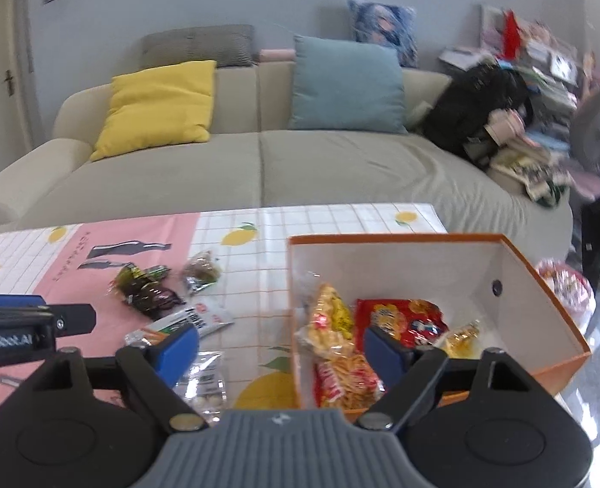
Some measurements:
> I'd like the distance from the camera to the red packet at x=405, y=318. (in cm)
36.9 cm
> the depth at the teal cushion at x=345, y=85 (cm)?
108.9 cm
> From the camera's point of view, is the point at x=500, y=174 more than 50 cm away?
yes
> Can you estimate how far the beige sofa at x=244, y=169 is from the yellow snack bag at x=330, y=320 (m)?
0.613 m
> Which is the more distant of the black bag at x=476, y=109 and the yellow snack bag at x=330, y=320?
the black bag
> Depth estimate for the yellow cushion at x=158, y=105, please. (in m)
0.992 m
